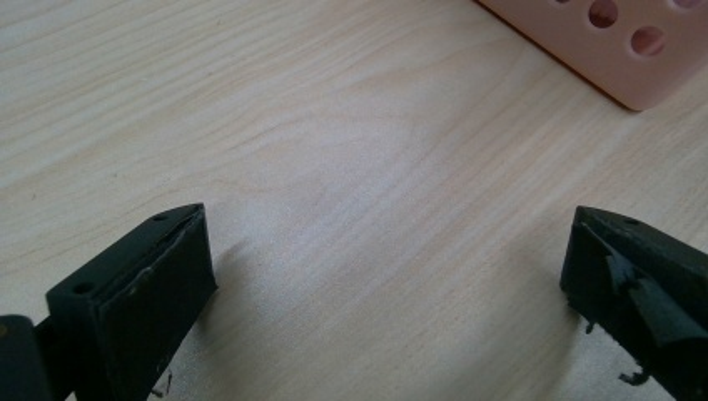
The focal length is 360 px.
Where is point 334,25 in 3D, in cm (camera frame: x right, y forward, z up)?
(-0.9, 17.1, 8.3)

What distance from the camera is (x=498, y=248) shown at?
0.131 metres

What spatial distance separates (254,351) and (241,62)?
0.120m

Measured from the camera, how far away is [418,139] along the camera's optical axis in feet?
0.483

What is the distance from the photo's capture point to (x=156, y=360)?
0.073m

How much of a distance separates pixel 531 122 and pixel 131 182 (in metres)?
0.163

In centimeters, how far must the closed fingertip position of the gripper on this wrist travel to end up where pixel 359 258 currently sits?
2.1

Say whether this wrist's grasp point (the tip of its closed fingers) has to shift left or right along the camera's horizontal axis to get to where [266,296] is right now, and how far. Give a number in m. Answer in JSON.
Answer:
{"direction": "left", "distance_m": 0.039}

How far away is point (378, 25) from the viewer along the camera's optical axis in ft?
0.561

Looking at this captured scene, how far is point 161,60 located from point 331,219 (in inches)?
4.23

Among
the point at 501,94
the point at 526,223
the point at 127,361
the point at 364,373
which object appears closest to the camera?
the point at 127,361

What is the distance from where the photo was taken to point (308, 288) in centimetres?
12.4

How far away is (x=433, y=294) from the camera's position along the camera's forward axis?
12.4 centimetres

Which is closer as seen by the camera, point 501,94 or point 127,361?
point 127,361

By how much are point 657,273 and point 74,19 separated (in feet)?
0.780

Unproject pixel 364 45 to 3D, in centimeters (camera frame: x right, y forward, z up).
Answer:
(0.5, 16.6, 7.1)

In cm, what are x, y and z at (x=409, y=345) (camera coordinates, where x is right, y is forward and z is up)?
(1.8, 11.8, -4.7)

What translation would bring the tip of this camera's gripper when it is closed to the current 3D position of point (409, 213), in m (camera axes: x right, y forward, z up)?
(0.011, 0.022, 0.003)

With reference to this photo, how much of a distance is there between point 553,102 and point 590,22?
0.033 metres

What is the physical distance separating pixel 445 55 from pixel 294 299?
4.90 inches

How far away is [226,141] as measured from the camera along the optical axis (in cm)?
14.5

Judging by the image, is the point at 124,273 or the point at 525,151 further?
the point at 525,151

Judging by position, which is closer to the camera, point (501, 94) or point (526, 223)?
point (526, 223)

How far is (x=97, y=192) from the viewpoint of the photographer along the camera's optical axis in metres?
0.136

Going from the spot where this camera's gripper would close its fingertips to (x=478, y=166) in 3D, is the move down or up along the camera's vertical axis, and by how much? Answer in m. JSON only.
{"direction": "up", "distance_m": 0.021}

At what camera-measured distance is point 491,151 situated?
0.479ft

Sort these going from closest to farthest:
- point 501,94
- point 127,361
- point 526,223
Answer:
point 127,361, point 526,223, point 501,94
